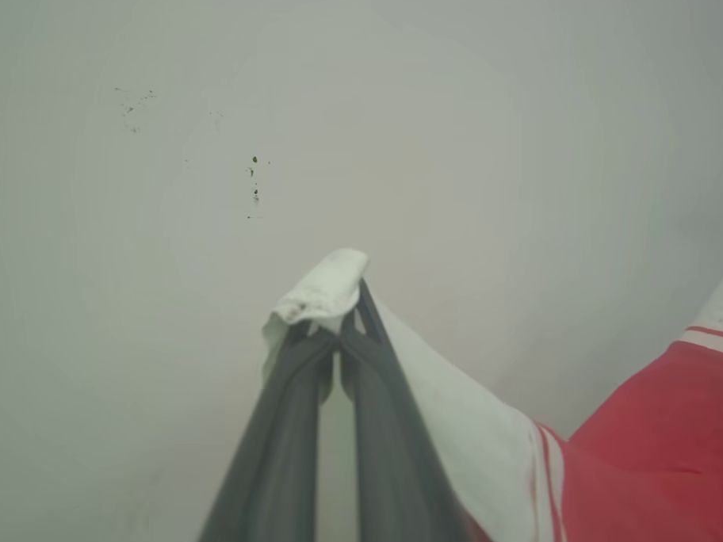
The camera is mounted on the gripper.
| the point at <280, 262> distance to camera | 320 mm. |
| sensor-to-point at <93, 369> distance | 276 mm. |
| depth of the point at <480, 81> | 384 mm. |
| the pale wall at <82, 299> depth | 269 mm. |
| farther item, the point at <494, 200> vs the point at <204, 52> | The point at <494, 200>. |
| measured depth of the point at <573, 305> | 452 mm. |
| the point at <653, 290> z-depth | 507 mm. |
